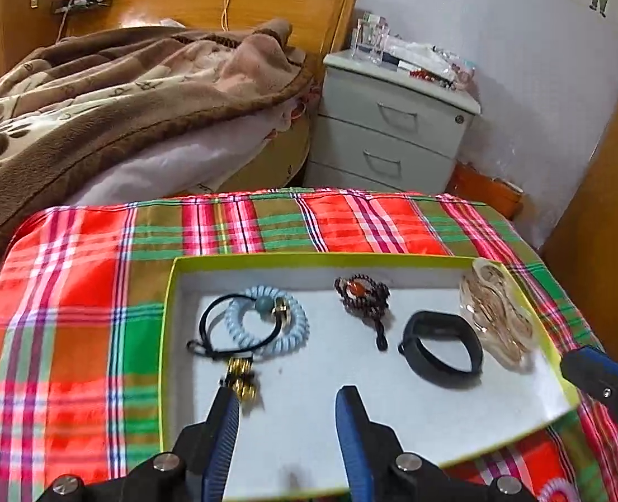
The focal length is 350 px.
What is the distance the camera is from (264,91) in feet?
2.181

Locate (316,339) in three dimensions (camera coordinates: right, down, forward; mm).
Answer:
(5, 58, 221)

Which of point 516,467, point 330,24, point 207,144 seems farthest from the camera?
point 330,24

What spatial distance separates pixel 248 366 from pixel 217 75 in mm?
850

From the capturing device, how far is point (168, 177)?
0.462 m

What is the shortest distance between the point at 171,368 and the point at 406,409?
14.4 cm

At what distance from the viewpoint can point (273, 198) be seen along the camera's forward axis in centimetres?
33.5

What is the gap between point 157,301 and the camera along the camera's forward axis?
0.727 ft

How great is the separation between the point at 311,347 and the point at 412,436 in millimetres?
86

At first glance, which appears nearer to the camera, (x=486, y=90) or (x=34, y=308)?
(x=34, y=308)

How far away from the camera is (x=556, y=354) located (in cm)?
21.3

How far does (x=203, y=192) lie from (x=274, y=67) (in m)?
0.406

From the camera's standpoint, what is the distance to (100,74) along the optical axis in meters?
0.718

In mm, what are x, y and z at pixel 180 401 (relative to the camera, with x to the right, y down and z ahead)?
(-70, 81, 166)

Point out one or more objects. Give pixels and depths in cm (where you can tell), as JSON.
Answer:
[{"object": "band", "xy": [442, 350]}, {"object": "tray", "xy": [170, 349], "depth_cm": 17.4}]

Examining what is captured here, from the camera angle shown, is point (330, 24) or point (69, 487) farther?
point (330, 24)

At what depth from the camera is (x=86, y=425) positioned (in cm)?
14.4

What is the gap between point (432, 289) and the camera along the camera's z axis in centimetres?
28.3
